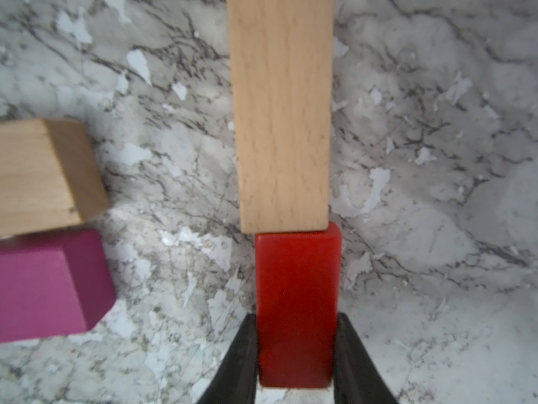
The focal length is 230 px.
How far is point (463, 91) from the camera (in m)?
0.086
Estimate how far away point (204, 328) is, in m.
0.097
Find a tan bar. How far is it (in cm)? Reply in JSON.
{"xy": [282, 114], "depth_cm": 6.7}
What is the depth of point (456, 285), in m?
0.105
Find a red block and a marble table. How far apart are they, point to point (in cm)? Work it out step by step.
Red block: at (297, 296), depth ~ 7.9 cm
Marble table: at (473, 181), depth ~ 9.4 cm
Offset across the image ~ 8.3 cm
Depth offset = 9.4 - 7.9 = 1.5 cm
Straight-line distance = sqrt(offset across the image**2 + depth offset**2) = sqrt(8.3**2 + 1.5**2) = 8.4 cm
